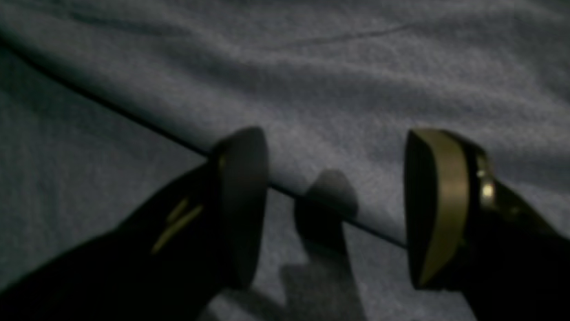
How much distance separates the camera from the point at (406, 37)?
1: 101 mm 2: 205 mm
2: 205 mm
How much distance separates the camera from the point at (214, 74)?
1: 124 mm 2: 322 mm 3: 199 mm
3: 199 mm
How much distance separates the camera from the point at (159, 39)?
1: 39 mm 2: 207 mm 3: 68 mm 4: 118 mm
2: 207 mm
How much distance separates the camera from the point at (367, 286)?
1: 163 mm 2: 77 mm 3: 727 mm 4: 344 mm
1: 163 mm
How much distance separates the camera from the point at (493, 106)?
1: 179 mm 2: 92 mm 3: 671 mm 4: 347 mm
1: 179 mm
